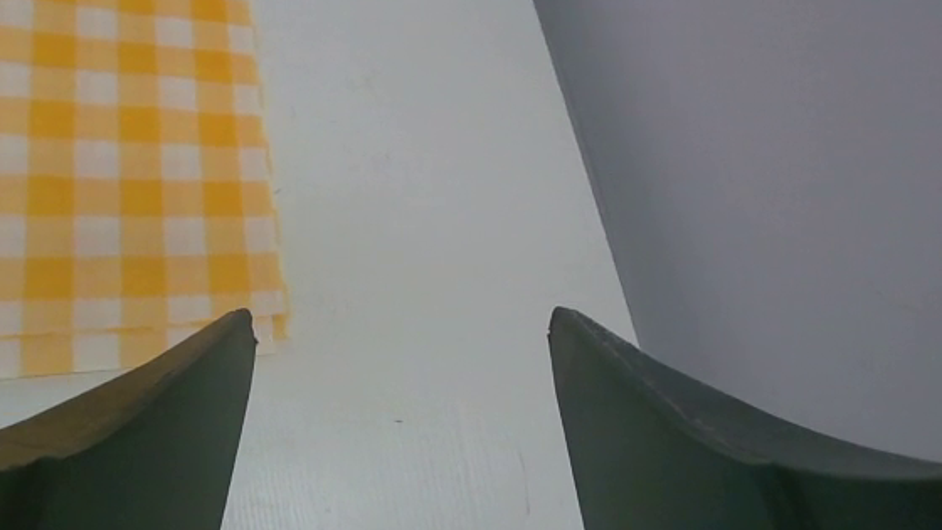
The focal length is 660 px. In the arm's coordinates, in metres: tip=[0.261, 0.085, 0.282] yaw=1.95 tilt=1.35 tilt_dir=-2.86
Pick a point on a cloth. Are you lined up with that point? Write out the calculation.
Cloth: pixel (69, 194)
Where the gripper would land, going straight down: (223, 466)
Gap right in the image ≈ -0.109 m
Gap up in the image ≈ 0.150 m
Image right, in the arm's axes = (cos(yaw), sin(yaw)) = (cos(1.95), sin(1.95)) = (-0.370, 0.929)
Image up, in the arm's axes = (-sin(yaw), cos(yaw)) = (-0.929, -0.370)
Move = gap right * image right + gap up * image up = -0.109 * (-0.370, 0.929) + 0.150 * (-0.929, -0.370) = (-0.099, -0.157) m
Target = tip + move = (0.261, 0.085) + (-0.099, -0.157) = (0.162, -0.072) m
Length of the move = sqrt((-0.099)^2 + (-0.157)^2) = 0.186 m
Lined up (within 0.02 m)? 0.186 >= 0.02, so no
